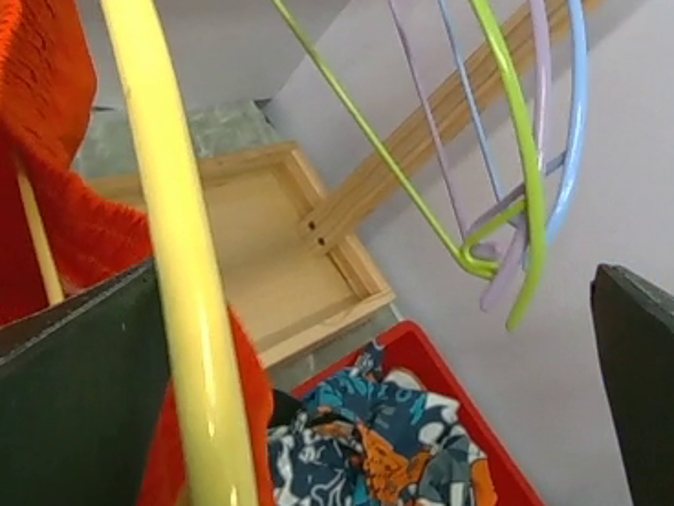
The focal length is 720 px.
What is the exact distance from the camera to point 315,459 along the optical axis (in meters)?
0.626

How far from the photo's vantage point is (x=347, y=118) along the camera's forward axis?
942mm

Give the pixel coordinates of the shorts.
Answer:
(0,151)

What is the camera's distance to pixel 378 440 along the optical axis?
0.655 meters

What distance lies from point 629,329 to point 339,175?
0.864 meters

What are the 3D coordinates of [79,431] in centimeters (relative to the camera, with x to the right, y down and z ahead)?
(-3.7, 2.6, 11.1)

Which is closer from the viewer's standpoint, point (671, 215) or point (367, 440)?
point (367, 440)

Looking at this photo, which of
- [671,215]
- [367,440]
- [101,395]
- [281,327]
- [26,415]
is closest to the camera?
[26,415]

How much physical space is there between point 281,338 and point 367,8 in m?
0.414

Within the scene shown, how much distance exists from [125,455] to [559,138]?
0.710 meters

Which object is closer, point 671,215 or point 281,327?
point 671,215

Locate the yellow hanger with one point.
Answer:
(174, 261)

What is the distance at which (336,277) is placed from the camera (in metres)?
0.882

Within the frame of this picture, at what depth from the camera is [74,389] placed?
108mm

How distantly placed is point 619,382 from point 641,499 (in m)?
0.021

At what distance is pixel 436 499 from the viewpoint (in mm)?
684

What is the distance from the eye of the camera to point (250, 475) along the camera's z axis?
107mm

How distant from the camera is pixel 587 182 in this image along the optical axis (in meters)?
0.756

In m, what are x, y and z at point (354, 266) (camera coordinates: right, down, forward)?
(0.022, 0.015, 0.868)
